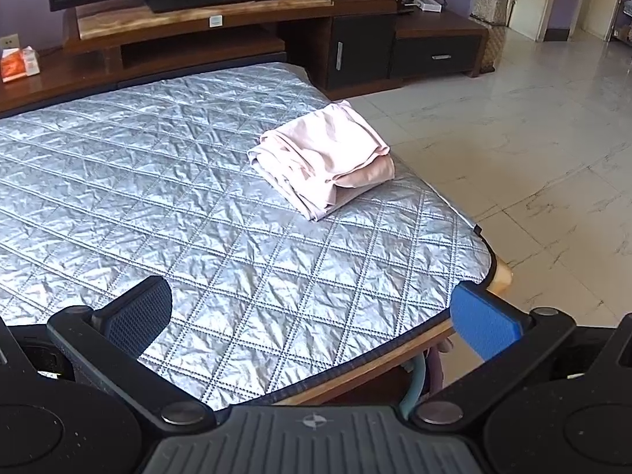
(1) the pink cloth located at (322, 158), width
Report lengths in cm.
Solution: Around 15.9 centimetres across.
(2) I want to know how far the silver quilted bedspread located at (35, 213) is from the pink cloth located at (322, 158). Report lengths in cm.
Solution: It comes to 41.1 centimetres.
